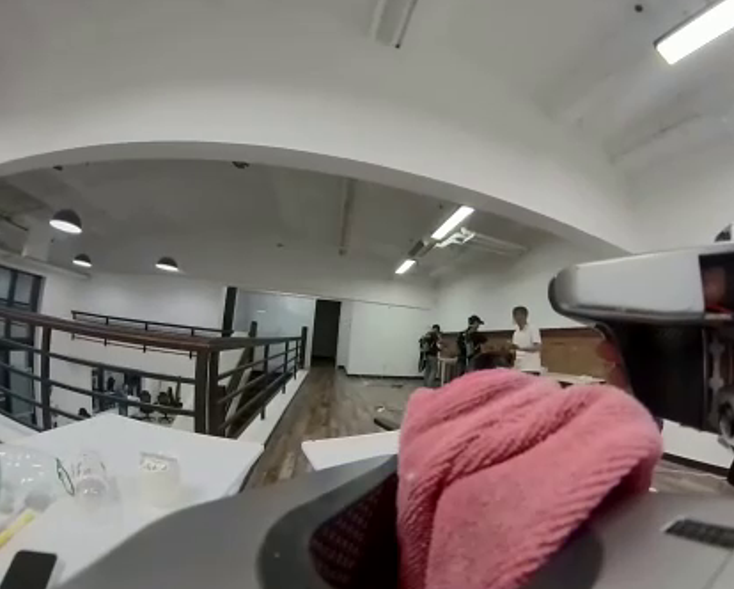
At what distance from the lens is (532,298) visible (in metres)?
3.550

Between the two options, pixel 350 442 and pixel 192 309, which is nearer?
pixel 350 442

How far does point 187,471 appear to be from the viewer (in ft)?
1.560

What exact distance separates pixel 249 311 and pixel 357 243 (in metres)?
2.753

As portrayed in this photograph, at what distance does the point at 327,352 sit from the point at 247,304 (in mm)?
2035

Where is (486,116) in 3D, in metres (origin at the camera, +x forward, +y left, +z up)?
(1.736, -0.861, 1.409)

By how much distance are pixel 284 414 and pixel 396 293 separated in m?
3.489

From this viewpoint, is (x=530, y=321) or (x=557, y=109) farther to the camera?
(x=530, y=321)

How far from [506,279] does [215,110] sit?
4427mm

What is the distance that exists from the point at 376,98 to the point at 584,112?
176.0 centimetres

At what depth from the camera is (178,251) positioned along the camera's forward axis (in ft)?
17.081

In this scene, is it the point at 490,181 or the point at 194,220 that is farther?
the point at 194,220

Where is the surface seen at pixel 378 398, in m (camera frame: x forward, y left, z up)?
(4.283, -0.162, -1.745)

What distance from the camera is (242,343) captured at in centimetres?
187.0

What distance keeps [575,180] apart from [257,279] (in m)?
5.424

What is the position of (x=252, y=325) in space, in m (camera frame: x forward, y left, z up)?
(5.628, 2.470, -0.631)

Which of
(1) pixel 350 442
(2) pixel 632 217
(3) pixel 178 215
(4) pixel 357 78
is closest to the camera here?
(1) pixel 350 442

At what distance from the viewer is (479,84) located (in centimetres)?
177.8

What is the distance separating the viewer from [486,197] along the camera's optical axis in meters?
1.661

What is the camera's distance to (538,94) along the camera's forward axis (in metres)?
1.828

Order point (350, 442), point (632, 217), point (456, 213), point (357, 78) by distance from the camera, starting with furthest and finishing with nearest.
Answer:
point (456, 213) → point (632, 217) → point (357, 78) → point (350, 442)

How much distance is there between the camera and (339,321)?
235.49 inches

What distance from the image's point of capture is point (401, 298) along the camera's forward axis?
5.757 meters
